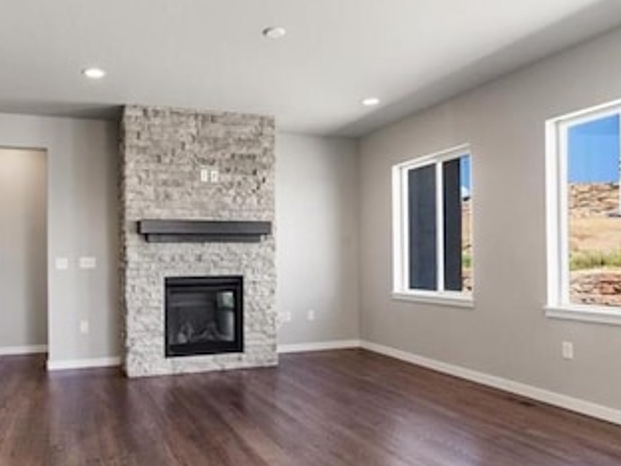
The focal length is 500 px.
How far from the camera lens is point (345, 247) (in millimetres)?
6614

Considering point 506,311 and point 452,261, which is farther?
point 452,261

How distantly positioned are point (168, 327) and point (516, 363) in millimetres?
3227

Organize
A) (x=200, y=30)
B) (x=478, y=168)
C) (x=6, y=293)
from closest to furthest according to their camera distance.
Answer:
(x=200, y=30), (x=478, y=168), (x=6, y=293)

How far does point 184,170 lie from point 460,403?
330 cm

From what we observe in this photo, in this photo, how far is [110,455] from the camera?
8.79 feet

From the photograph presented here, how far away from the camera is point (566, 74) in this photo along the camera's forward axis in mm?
4153

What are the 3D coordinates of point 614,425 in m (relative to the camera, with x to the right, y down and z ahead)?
(1.97, 1.31, 3.68)

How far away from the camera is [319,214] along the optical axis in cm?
644

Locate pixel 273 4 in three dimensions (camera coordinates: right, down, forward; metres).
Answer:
(-0.26, -1.35, 3.04)

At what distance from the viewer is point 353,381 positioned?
4.69 m

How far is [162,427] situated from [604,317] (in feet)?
10.4

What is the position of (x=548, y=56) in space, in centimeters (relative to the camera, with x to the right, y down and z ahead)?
(175, -133, 427)

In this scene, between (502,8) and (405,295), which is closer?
(502,8)

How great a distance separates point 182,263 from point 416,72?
280 cm

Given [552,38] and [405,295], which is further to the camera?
[405,295]

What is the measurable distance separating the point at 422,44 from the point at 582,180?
1.59 meters

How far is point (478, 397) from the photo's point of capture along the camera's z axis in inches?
167

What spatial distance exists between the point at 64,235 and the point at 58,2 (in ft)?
9.42

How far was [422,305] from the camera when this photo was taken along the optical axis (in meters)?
5.55

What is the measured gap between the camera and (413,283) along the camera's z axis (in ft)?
19.8

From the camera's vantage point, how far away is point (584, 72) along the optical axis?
159 inches

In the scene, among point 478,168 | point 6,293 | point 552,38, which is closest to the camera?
point 552,38
